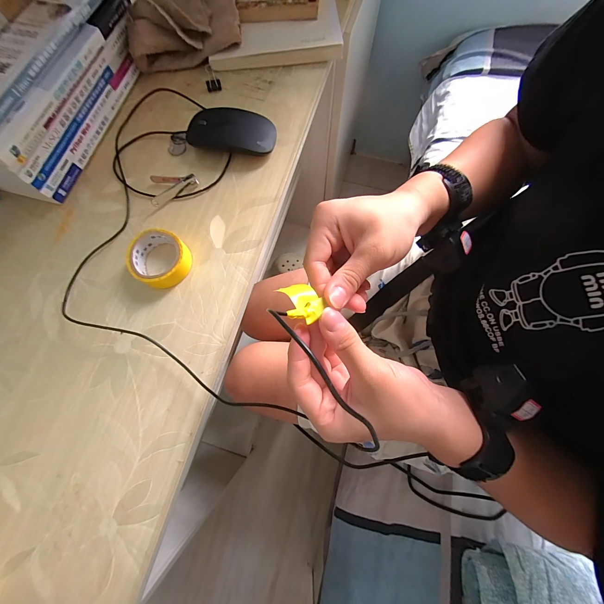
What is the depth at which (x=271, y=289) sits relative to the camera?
0.484 meters

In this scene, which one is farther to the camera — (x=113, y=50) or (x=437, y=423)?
(x=113, y=50)

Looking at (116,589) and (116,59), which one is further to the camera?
(116,59)

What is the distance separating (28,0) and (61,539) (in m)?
0.525

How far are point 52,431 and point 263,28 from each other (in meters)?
0.573

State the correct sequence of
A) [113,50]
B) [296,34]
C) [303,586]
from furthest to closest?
[303,586] > [296,34] > [113,50]

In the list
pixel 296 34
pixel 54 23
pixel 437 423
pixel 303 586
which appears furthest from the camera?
pixel 303 586

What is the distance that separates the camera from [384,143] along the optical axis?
117.6 centimetres

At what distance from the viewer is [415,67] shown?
0.924 meters

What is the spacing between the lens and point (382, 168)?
1.240 meters

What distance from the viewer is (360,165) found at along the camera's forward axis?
1222mm

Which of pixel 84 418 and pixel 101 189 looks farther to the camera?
pixel 101 189

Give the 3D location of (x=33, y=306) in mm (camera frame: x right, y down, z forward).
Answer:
(-293, 5, 298)

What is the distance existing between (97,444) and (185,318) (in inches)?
5.52

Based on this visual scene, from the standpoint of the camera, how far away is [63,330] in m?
0.292

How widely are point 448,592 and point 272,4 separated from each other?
0.866 m

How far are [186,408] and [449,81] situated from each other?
0.907 metres

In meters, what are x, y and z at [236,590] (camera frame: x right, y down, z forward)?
(-0.186, 0.819, 0.776)

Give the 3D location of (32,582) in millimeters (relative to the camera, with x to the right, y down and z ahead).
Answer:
(-228, 237, 231)

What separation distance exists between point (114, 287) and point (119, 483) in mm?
195

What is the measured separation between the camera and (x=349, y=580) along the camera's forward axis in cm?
41.1

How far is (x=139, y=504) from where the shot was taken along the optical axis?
0.248 metres

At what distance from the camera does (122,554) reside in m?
0.237
